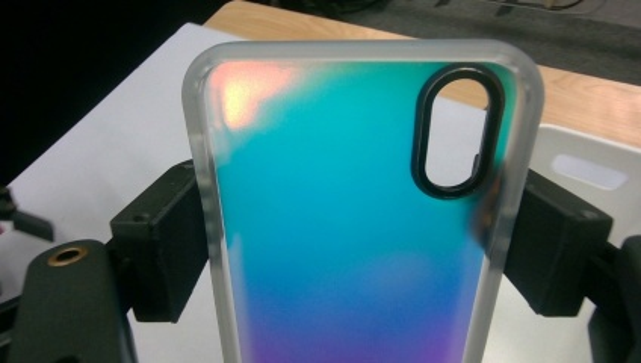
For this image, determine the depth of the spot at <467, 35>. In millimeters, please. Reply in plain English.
The range from the camera to the spot at <467, 35> is 1286 millimeters.
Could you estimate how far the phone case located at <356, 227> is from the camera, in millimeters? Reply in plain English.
In camera coordinates, the phone case located at <356, 227> has a depth of 86 millimeters.
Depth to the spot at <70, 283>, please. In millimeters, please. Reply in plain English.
The camera is separated from the spot at <70, 283> by 60 millimeters.
